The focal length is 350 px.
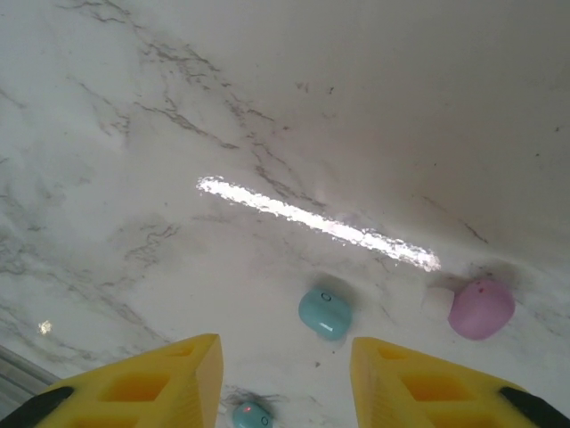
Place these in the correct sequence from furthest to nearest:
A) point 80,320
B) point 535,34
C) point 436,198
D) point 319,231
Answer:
point 80,320
point 319,231
point 436,198
point 535,34

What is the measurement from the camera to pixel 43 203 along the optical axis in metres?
0.187

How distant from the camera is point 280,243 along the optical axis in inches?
5.55

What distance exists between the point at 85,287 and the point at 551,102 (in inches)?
9.12

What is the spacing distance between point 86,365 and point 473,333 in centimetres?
24.7

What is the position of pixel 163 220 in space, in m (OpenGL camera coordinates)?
(-0.056, -0.003, -0.159)

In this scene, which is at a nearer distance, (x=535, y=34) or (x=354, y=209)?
(x=535, y=34)

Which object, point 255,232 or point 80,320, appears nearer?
point 255,232

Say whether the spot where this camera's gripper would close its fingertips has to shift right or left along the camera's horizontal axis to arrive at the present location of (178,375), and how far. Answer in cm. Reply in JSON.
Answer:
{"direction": "left", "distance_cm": 2.2}

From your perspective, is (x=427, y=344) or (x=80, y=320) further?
(x=80, y=320)

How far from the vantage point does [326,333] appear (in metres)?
0.132

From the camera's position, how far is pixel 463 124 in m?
0.100

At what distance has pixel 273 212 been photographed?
0.136 metres

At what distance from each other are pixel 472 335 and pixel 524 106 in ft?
0.234

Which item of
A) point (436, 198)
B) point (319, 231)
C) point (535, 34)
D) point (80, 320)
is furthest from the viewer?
point (80, 320)

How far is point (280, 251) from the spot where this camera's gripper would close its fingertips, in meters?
0.053

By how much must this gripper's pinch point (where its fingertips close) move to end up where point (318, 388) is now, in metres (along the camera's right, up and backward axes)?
(0.014, -0.048, -0.073)

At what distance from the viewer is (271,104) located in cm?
11.9

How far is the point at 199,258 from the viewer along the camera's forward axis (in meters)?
0.161

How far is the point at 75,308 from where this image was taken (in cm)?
21.7

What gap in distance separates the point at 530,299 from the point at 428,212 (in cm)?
4.4

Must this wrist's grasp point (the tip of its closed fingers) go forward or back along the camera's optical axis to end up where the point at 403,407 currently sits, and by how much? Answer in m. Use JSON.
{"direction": "back", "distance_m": 0.036}

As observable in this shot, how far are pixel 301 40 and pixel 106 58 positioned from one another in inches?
3.17

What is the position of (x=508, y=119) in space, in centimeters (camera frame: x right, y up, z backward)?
(6.2, 2.6, -9.6)

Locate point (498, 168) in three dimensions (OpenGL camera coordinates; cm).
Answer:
(6.3, 1.3, -10.2)

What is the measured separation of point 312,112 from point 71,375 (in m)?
0.267

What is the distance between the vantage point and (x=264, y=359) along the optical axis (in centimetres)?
17.2
